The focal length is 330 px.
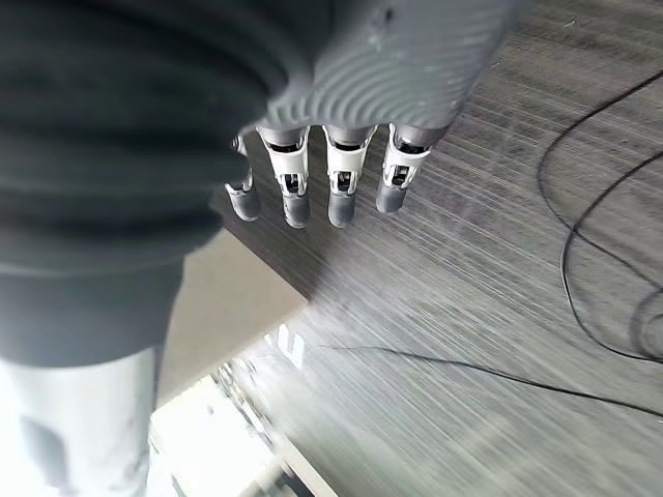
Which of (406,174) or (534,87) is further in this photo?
(534,87)

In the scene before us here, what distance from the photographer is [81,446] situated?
0.199 feet

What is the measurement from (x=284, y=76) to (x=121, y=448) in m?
0.081

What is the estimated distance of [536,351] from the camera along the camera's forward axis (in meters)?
0.760

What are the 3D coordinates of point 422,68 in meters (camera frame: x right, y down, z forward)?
(0.028, -0.052, 0.086)

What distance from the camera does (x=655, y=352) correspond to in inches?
23.28

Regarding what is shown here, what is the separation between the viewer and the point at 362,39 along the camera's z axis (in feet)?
0.245

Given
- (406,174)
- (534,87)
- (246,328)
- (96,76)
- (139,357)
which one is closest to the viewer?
(96,76)

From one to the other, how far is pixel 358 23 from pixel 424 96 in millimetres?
38

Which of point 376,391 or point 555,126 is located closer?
point 555,126

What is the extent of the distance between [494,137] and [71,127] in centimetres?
73.7

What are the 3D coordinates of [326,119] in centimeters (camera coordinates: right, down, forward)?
(0.4, -5.0, 11.1)

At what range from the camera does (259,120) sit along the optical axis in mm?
75

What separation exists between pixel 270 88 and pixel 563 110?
675mm

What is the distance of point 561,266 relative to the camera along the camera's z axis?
64.5 centimetres

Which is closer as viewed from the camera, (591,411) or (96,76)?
(96,76)

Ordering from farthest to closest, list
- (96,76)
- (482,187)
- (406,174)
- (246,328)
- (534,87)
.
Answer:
1. (246,328)
2. (482,187)
3. (534,87)
4. (406,174)
5. (96,76)

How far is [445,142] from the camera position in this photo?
70.0 centimetres

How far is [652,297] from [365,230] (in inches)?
24.53

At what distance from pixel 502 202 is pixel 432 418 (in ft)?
2.616

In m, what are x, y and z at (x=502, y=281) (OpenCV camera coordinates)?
(0.426, 0.031, 0.744)

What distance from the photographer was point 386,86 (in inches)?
3.65

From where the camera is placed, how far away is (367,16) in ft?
0.221
